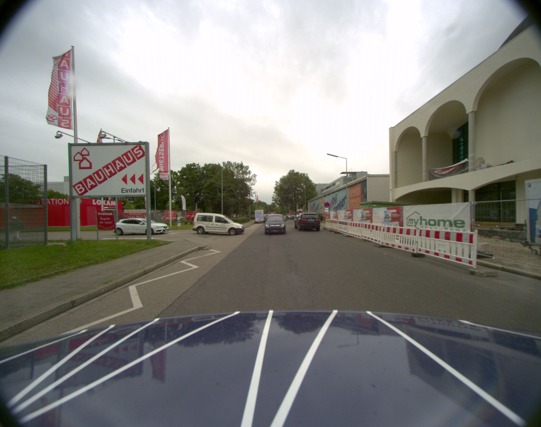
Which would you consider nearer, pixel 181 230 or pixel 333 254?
pixel 333 254

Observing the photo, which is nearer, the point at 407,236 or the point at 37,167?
the point at 407,236

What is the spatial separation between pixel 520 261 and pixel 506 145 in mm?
11845

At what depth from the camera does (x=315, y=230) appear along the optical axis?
16.5m

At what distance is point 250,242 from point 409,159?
22.0m

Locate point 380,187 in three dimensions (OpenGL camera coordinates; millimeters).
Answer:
(16049, 4105, -27976)

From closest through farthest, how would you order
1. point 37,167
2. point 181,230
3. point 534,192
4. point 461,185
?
point 534,192
point 37,167
point 461,185
point 181,230

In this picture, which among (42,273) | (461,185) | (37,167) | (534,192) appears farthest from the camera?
(461,185)

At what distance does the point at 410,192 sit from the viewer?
1983 centimetres

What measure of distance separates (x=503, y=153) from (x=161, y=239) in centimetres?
2498

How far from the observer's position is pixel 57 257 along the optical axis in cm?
742

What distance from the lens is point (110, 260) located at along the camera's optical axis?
7.01m

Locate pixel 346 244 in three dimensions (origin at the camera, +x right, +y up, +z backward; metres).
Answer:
(4.19, -1.60, -10.58)

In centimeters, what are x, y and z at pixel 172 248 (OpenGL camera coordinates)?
(-521, -174, -1001)

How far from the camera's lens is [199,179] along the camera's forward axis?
3081 inches

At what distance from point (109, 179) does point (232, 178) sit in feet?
186

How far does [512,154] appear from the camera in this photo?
41.6ft

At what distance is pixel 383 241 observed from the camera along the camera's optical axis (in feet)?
29.4

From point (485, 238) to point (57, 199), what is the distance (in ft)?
132

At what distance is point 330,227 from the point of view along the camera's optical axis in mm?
17662

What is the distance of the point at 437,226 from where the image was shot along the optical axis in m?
8.15

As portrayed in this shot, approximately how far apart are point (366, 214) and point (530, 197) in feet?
27.8

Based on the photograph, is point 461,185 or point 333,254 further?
point 461,185
